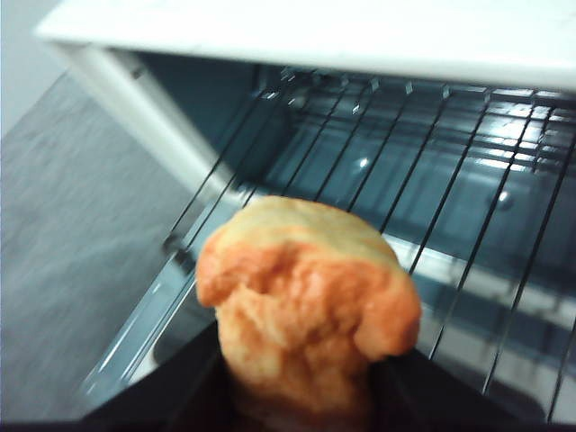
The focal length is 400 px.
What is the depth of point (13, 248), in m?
0.461
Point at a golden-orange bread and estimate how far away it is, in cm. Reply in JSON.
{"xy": [312, 296], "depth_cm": 7.8}
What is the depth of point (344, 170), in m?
0.315
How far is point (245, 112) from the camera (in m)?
0.301
